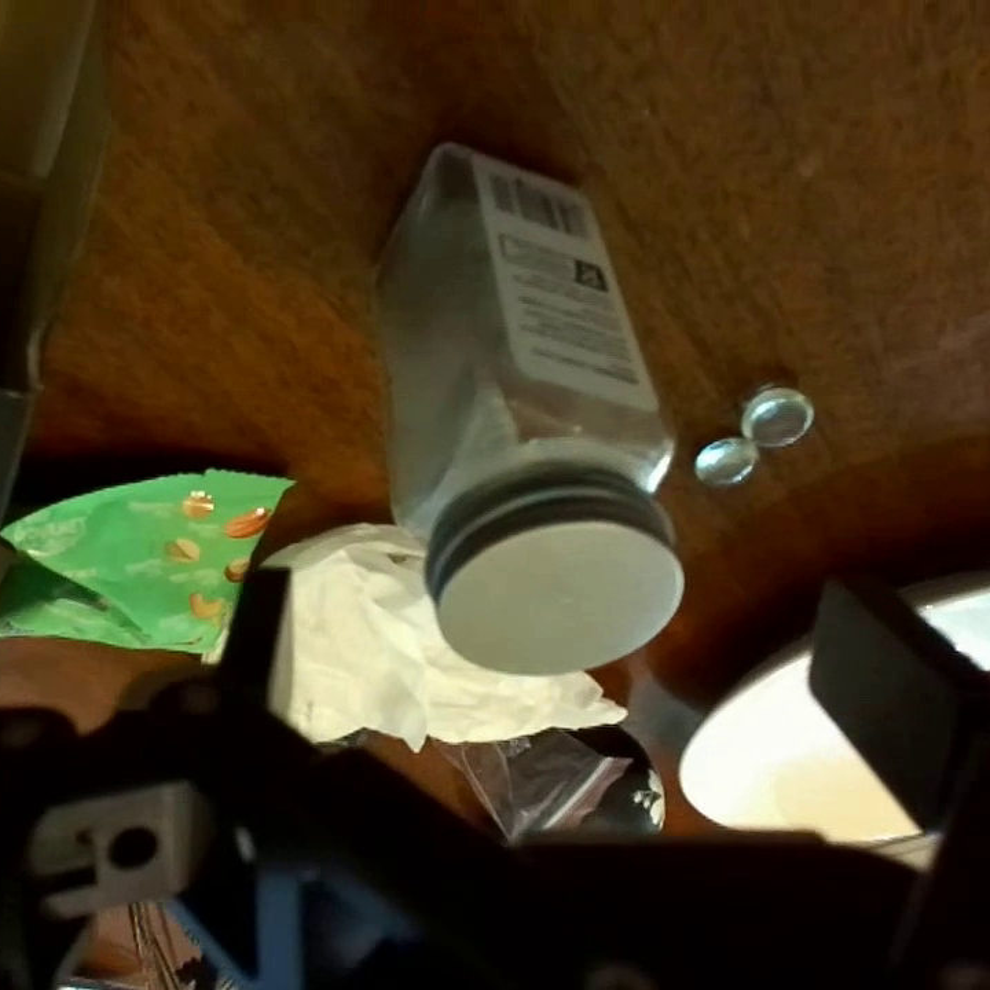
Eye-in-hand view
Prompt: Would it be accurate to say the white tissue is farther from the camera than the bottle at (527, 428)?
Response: yes

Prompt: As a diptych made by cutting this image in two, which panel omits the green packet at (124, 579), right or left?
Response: right

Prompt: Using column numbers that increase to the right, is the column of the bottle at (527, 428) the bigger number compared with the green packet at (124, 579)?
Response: yes

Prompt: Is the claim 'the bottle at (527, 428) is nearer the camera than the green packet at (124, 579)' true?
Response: yes

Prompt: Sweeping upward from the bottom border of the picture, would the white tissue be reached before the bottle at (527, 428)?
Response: yes

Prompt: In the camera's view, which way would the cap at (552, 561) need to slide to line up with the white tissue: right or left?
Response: left

